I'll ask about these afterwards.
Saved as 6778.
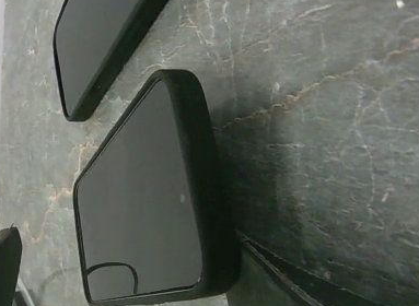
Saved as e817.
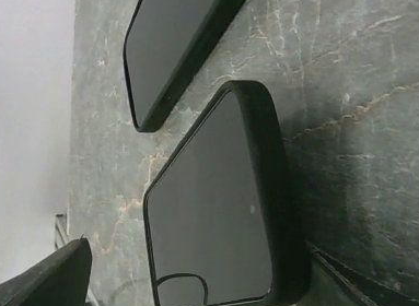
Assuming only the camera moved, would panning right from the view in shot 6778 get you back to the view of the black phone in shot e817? no
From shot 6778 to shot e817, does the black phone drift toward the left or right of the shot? right
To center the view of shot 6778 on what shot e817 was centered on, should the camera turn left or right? left
